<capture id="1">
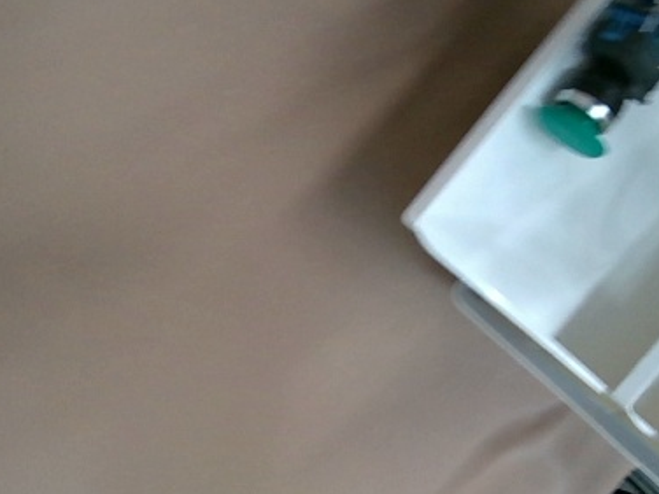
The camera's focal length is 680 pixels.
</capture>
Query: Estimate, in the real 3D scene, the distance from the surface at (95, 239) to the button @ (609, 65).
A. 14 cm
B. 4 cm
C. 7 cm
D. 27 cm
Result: D
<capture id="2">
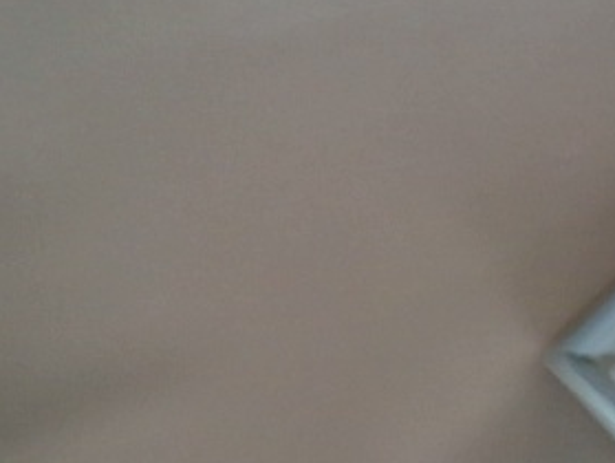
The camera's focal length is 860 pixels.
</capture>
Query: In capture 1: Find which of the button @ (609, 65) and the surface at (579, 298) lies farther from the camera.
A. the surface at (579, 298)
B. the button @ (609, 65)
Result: A
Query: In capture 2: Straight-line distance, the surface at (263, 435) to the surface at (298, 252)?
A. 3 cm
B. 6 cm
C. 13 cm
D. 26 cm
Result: C
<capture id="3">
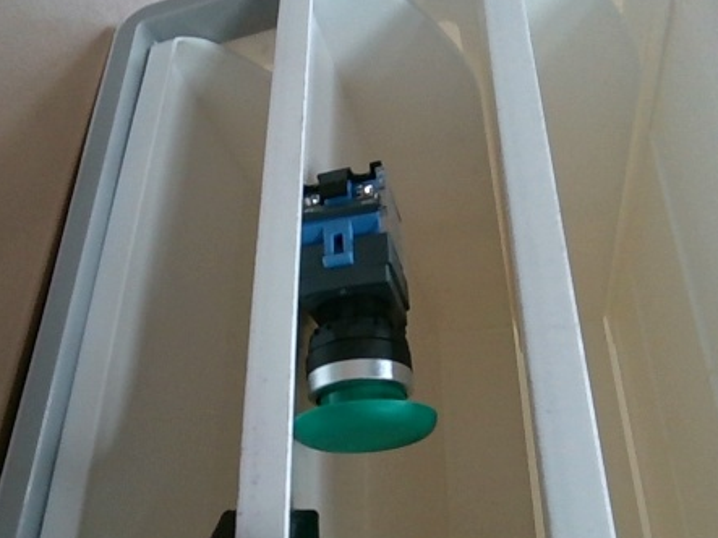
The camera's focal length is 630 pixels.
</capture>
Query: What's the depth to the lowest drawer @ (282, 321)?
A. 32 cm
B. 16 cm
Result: B
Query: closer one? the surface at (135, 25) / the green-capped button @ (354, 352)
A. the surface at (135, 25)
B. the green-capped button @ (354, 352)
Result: B
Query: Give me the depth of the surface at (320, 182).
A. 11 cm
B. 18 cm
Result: B
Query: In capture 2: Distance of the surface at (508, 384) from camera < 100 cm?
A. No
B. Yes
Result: B
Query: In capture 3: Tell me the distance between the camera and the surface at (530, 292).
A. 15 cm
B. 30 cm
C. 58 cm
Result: A
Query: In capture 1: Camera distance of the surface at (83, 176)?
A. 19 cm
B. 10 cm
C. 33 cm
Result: C
